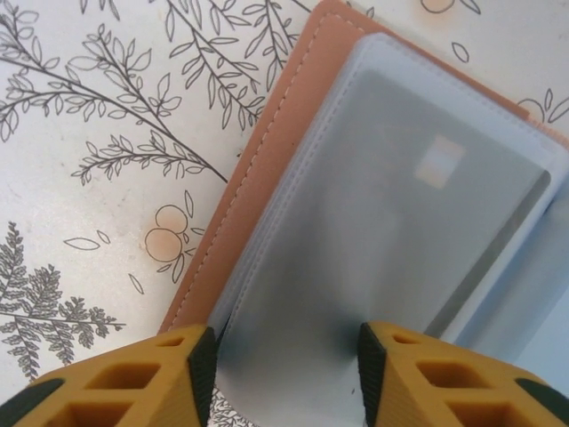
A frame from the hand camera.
(1) If you kept only the pixel columns with index above width / 2, would the credit card at (418, 231) still be visible?
Options: no | yes
Solution: yes
(2) In photo terms, if a rope tied to the credit card at (418, 231) is pulled rightwards, does the credit card at (418, 231) move toward the centre or away from the centre?
Options: toward the centre | away from the centre
Solution: away from the centre
